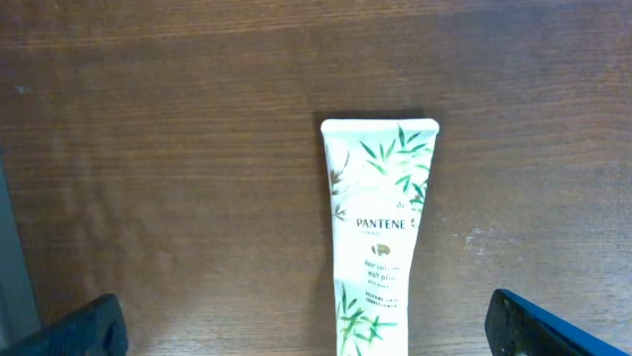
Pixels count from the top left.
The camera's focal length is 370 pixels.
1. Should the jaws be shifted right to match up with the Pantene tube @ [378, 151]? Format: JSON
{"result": true}
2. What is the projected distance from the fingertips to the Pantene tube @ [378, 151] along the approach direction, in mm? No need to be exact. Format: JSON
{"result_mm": 153}
